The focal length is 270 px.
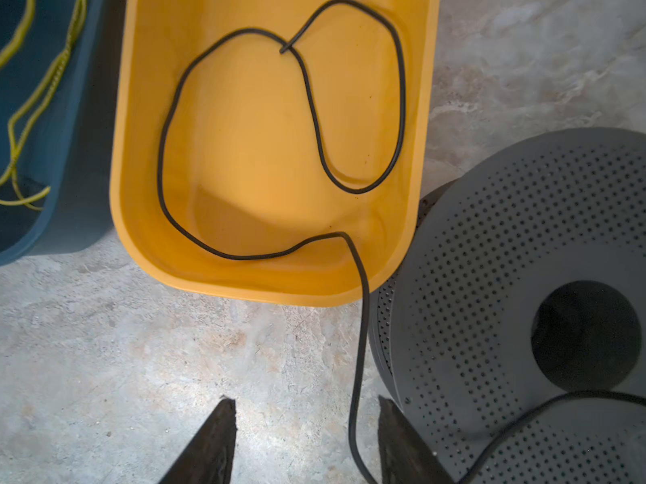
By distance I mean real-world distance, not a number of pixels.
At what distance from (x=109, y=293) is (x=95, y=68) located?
0.473 feet

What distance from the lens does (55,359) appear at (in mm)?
196

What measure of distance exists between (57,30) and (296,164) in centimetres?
20.7

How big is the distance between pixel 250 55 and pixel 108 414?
282 mm

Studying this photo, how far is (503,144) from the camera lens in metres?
0.218

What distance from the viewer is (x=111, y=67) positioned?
0.518ft

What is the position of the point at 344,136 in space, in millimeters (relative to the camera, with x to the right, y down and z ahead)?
(15, -73, 210)

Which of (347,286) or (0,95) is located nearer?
(347,286)

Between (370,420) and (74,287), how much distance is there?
0.822 ft

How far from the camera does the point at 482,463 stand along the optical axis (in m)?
0.137

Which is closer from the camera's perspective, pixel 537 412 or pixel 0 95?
pixel 537 412

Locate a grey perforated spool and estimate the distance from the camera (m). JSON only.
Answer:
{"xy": [519, 252], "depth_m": 0.145}

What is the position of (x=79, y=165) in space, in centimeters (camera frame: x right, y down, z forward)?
(-13.7, -4.0, 14.7)

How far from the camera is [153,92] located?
0.167 meters

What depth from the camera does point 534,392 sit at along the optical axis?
0.142 metres

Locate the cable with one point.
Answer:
(351, 427)

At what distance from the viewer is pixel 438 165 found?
21.5cm

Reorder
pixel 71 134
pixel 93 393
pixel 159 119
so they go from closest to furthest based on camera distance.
pixel 71 134 → pixel 159 119 → pixel 93 393

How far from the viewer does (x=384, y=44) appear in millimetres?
214
